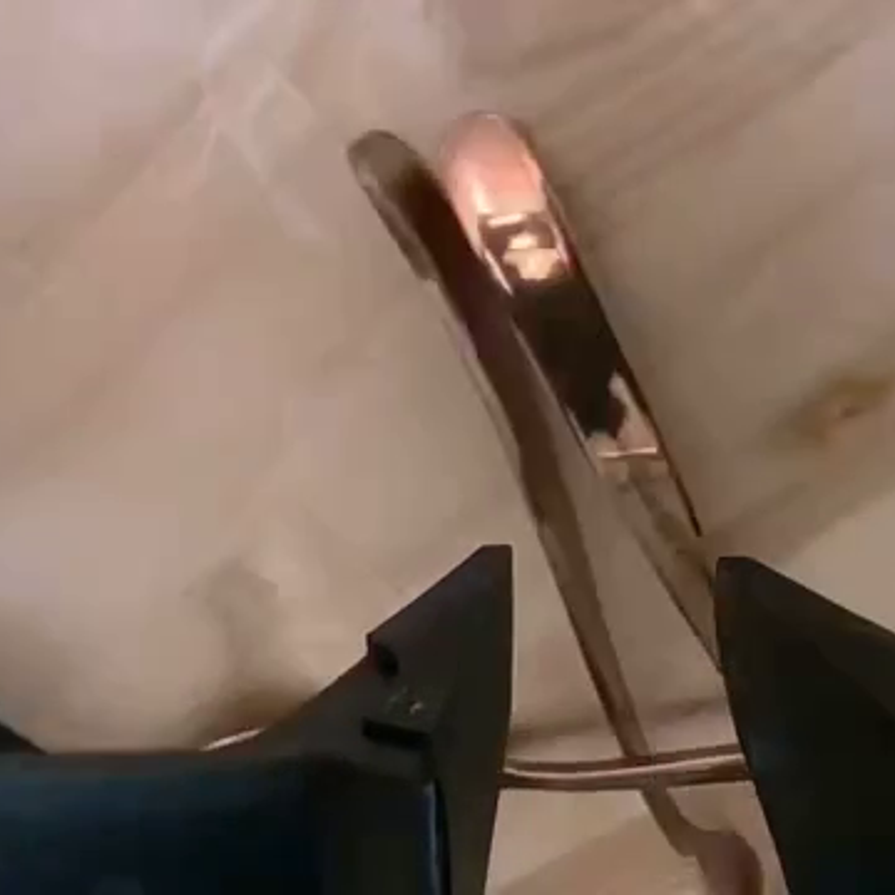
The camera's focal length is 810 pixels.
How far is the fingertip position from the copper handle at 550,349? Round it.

3 centimeters

